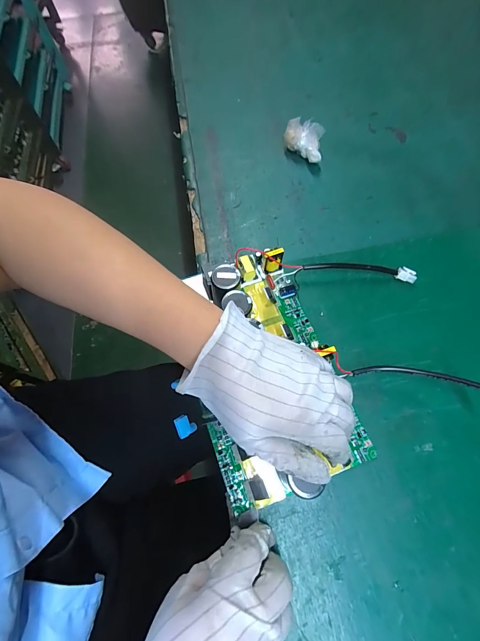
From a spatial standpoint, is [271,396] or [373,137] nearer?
[271,396]

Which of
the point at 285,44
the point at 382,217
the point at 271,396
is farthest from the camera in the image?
the point at 285,44

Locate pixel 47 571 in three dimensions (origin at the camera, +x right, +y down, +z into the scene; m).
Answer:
(-0.176, 0.230, 0.273)

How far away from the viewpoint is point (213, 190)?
0.418 metres

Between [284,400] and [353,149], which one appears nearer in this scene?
[284,400]

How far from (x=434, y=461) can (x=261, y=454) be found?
0.575 ft

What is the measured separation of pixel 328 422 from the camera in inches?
8.42

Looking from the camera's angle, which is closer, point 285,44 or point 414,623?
point 414,623

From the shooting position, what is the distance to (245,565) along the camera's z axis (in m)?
0.200

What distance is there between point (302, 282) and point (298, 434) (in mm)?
192

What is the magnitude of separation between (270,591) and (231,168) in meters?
0.469

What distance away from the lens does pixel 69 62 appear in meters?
1.954

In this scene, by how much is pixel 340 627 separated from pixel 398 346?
0.799ft

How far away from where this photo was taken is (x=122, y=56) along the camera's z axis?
2.030 m

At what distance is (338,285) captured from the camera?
0.350 m

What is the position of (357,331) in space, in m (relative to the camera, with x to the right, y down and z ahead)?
(0.129, 0.012, 0.326)

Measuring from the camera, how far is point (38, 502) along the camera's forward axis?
0.269 meters

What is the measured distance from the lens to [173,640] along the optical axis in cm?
17.9

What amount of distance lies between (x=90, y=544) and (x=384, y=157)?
0.614 m

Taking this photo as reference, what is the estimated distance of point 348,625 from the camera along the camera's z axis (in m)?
0.227

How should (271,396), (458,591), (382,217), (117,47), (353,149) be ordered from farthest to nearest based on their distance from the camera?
(117,47) > (353,149) > (382,217) > (458,591) > (271,396)

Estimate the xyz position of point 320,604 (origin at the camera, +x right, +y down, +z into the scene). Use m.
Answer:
(0.063, 0.221, 0.232)

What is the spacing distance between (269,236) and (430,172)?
0.824 feet
